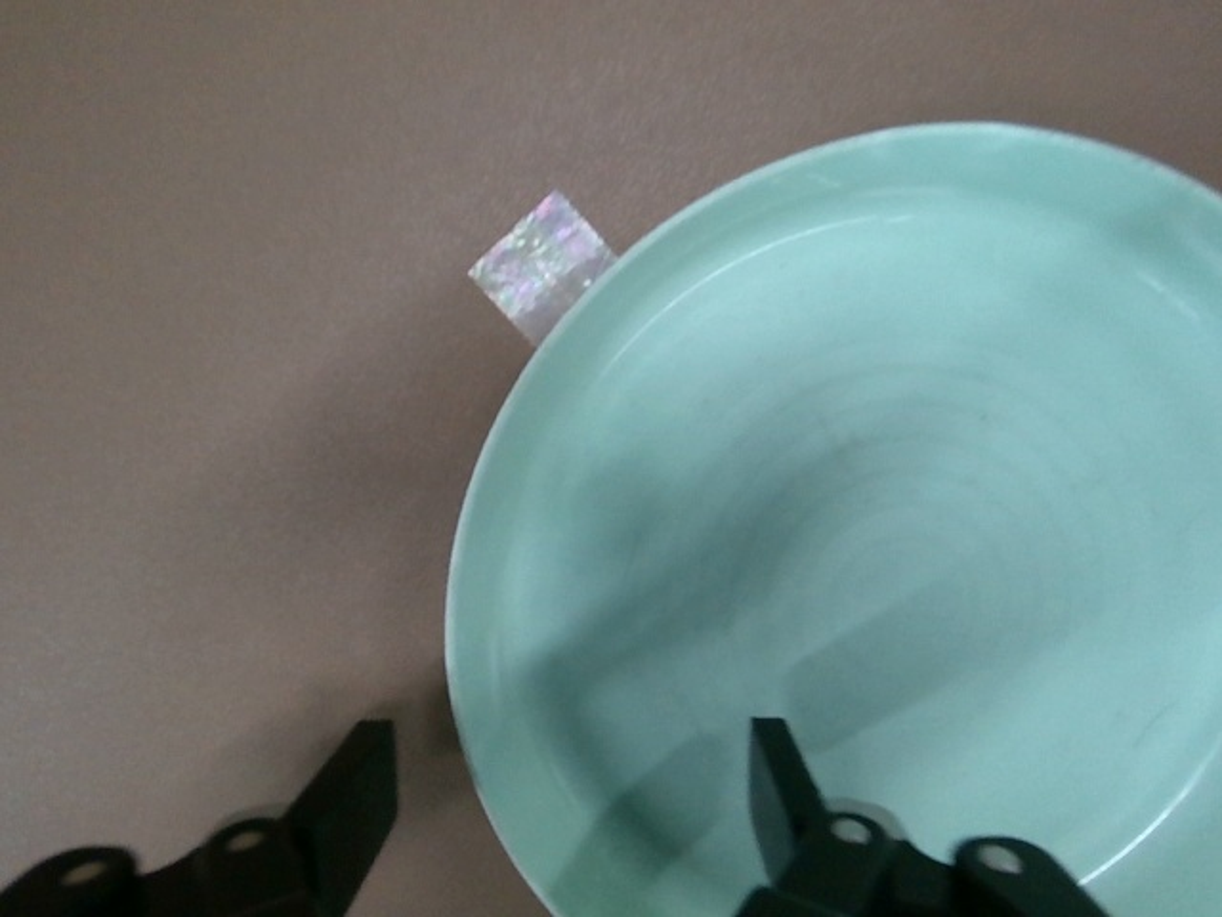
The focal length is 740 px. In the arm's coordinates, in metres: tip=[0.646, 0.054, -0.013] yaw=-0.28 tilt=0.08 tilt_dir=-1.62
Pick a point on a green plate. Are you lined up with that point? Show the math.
Green plate: pixel (860, 467)
Where the gripper would land: (570, 746)
Error right in the picture ≈ 0.061 m
Error up in the picture ≈ 0.062 m
Picture right, in the arm's axes = (cos(yaw), sin(yaw)) = (cos(-0.28), sin(-0.28)) = (0.961, -0.276)
Picture up, in the arm's axes = (-sin(yaw), cos(yaw)) = (0.276, 0.961)
Move = error right * picture right + error up * picture up = 0.061 * (0.961, -0.276) + 0.062 * (0.276, 0.961) = (0.076, 0.043) m
Goal = tip + move = (0.646, 0.054) + (0.076, 0.043) = (0.722, 0.097) m
Distance to move = sqrt(0.076^2 + 0.043^2) = 0.087 m
Lined up (within 0.02 m)? 0.087 >= 0.02, so no
